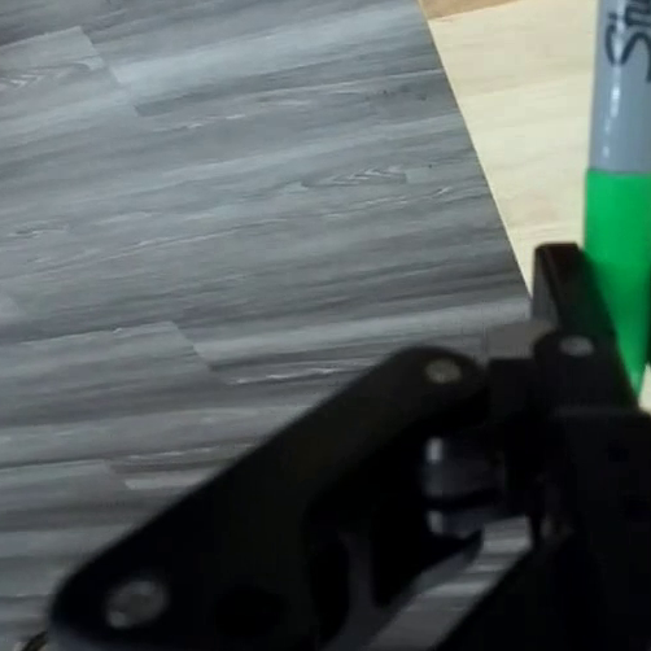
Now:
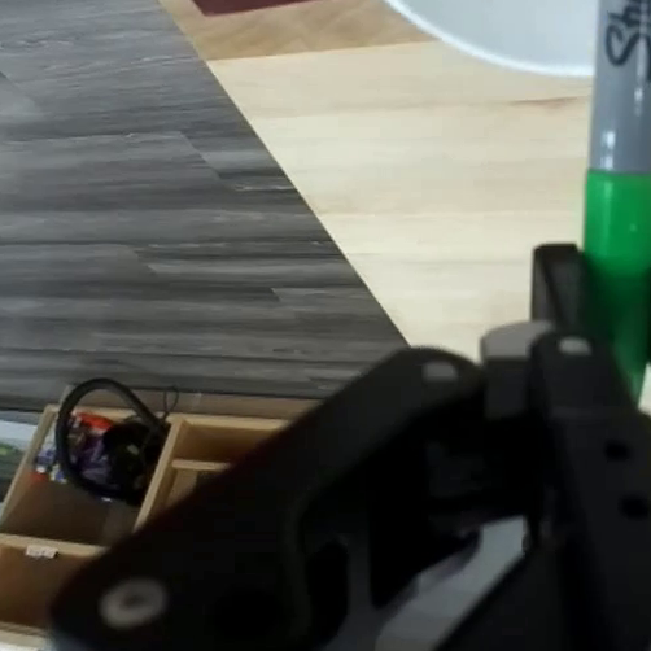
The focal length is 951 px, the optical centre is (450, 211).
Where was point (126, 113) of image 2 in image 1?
[114, 306]
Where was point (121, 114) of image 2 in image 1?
[108, 308]
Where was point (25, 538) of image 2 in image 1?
out of view
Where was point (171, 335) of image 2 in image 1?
hidden
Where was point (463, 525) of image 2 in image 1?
on the gripper
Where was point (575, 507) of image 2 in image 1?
on the gripper
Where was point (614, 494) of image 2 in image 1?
on the gripper
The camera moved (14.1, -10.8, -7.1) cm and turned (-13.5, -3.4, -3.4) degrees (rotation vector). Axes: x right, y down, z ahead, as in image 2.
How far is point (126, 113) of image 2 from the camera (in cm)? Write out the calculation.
Same point in image 1: (114, 306)
Lens distortion: small
With the camera's turn undone = (114, 306) rotated by (13.5, 3.4, 3.4) degrees = (176, 63)
Parallax in x = 176 − 126 = 50 px
Pixels from centre = 176 − 450 = -274 px
Depth = (focal length × move right − pixels from centre × move ahead) ÷ parallax = (951 × 14.1 − (-274) × (-7.1)) ÷ 50 = (13409.1 − 1945.4) ÷ 50 = 11463.7 ÷ 50 = 229.3 cm
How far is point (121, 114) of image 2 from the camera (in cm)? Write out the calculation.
Same point in image 1: (108, 308)
Lens distortion: small
With the camera's turn undone = (108, 308) rotated by (13.5, 3.4, 3.4) degrees = (170, 65)
Parallax in x = 170 − 121 = 49 px
Pixels from centre = 170 − 450 = -280 px
Depth = (focal length × move right − pixels from centre × move ahead) ÷ parallax = (951 × 14.1 − (-280) × (-7.1)) ÷ 49 = (13409.1 − 1988) ÷ 49 = 11421.1 ÷ 49 = 233.1 cm
